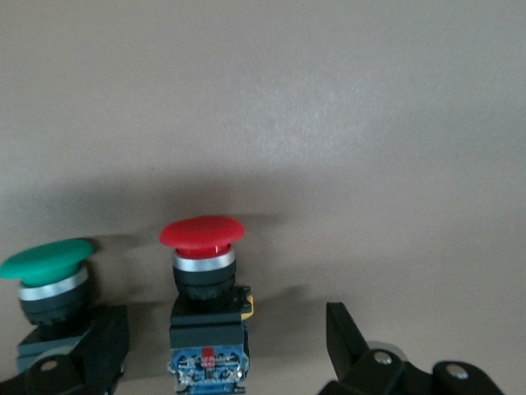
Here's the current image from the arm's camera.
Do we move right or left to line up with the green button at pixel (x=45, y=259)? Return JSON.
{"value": "left"}

